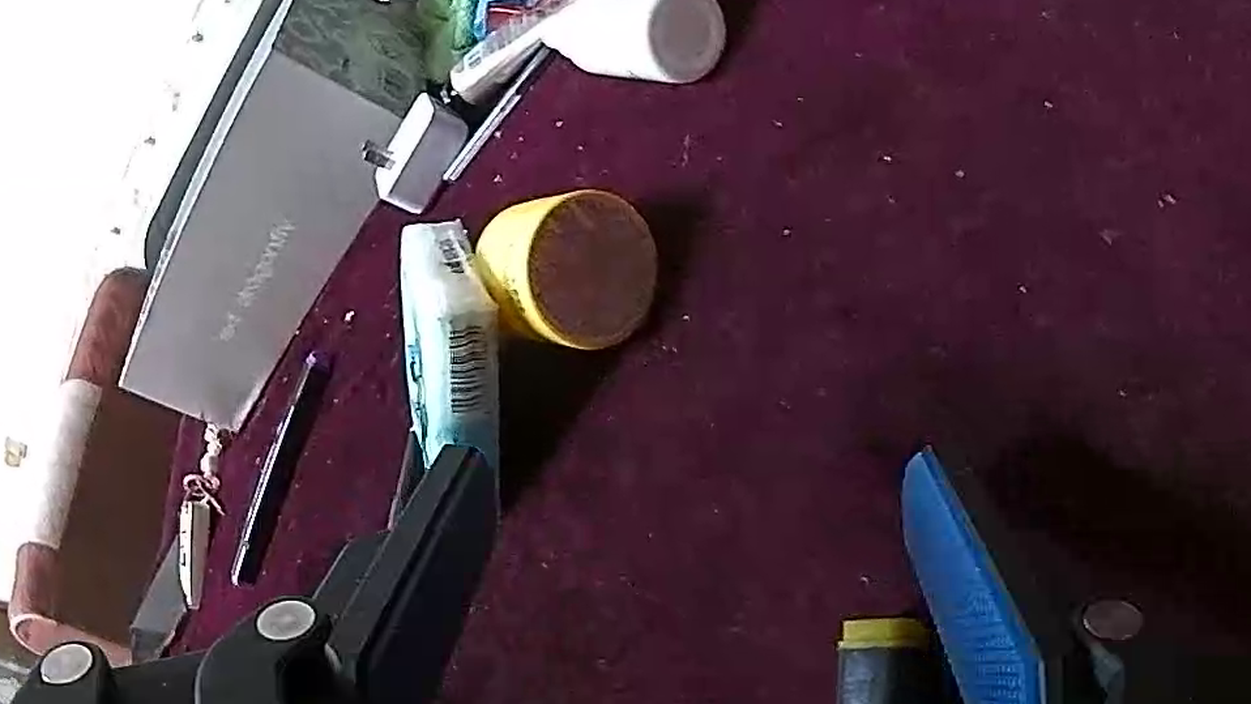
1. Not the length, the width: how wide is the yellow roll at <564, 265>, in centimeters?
4.2 cm
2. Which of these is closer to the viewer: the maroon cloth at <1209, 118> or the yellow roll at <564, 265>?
The maroon cloth, by the look of it.
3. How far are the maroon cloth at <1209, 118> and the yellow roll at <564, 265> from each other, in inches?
Close to 5.6 in.
